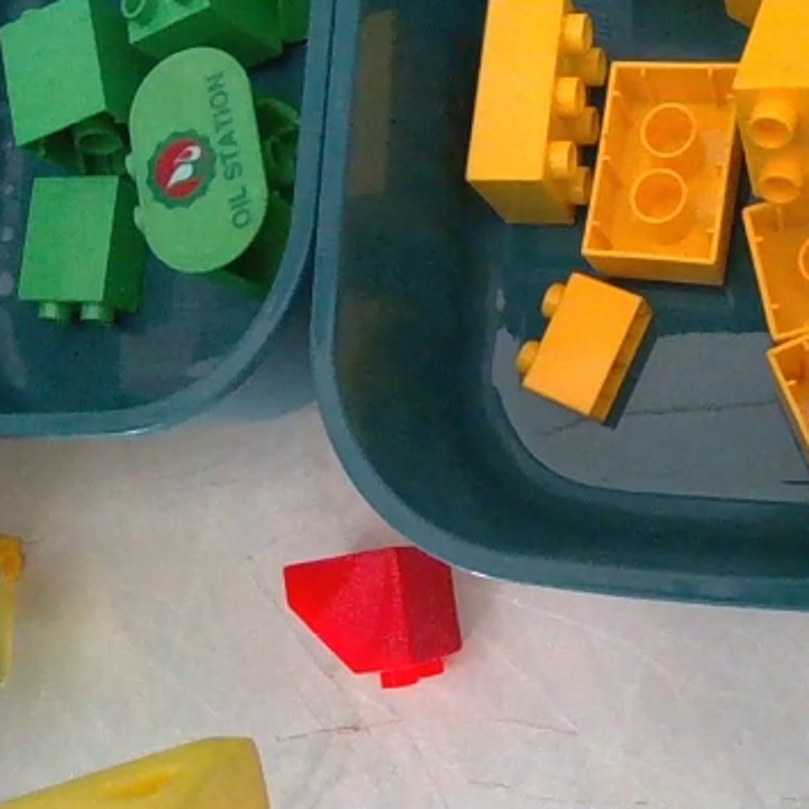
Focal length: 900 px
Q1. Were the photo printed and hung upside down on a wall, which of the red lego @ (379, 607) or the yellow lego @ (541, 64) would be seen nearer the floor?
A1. The yellow lego.

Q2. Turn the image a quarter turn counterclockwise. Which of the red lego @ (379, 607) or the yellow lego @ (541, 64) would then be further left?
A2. The yellow lego.

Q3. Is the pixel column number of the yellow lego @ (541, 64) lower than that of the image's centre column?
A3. No.

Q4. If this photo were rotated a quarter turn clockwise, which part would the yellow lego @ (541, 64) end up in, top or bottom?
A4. Bottom.

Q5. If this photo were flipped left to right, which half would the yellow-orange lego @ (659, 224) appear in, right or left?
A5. Left.

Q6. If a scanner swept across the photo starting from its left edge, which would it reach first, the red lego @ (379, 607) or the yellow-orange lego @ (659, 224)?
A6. The red lego.

